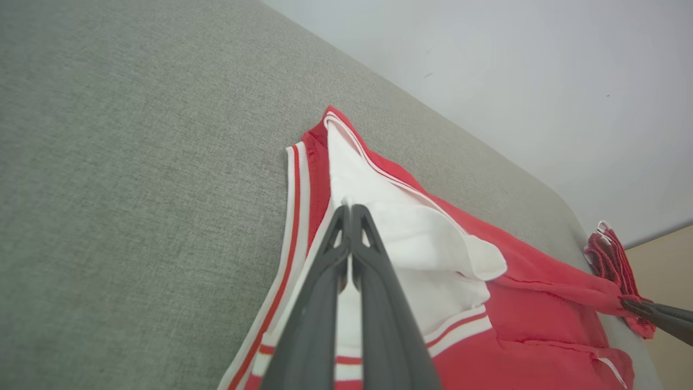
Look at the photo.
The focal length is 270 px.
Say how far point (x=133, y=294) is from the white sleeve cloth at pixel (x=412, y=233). About 161 mm, straight-line.
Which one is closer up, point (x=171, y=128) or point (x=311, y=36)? Point (x=171, y=128), I think.
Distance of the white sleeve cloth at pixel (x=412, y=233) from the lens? Maybe 186 mm.
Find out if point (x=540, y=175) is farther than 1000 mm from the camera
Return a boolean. false
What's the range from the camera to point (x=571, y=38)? Maybe 487 mm.
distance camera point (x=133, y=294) It's 114 mm away.
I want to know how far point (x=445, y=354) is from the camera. Maybe 174 mm.
